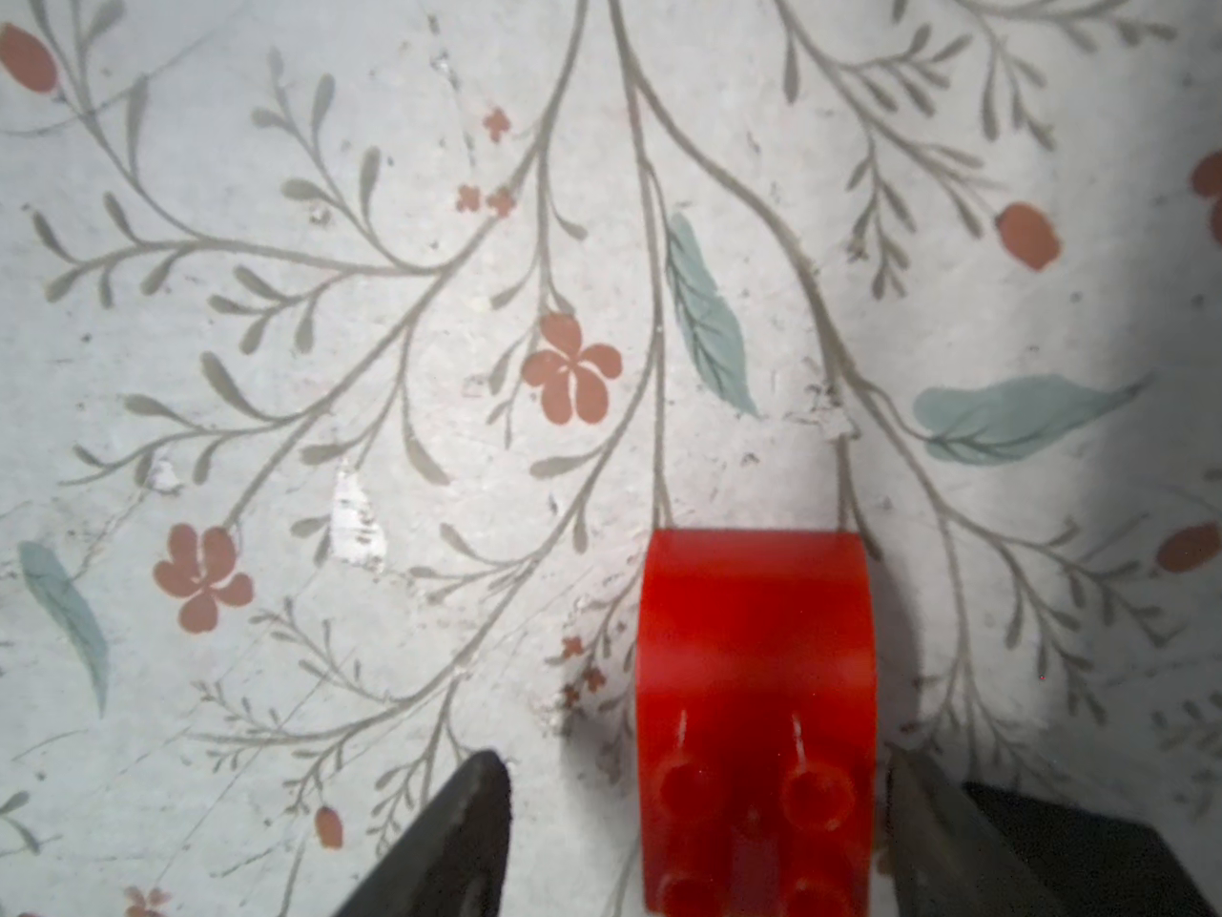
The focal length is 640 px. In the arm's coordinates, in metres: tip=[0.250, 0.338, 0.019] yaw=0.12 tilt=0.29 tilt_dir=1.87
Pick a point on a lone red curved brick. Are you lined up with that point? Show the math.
Lone red curved brick: at (753, 647)
Where the gripper would land: (708, 791)
Gap right in the picture ≈ 0.006 m
Gap up in the picture ≈ 0.025 m
Picture right, in the arm's axes = (cos(yaw), sin(yaw)) = (cos(0.12), sin(0.12)) = (0.993, 0.120)
Picture up, in the arm's axes = (-sin(yaw), cos(yaw)) = (-0.120, 0.993)
Move = gap right × picture right + gap up × picture up = 0.006 × (0.993, 0.120) + 0.025 × (-0.120, 0.993) = (0.003, 0.026) m
New position = tip + move = (0.250, 0.338) + (0.003, 0.026) = (0.253, 0.364) m
Length of the move = √(0.003² + 0.026²) = 0.026 m
Lined up (within 0.02 m)? 0.026 ≥ 0.02, so no
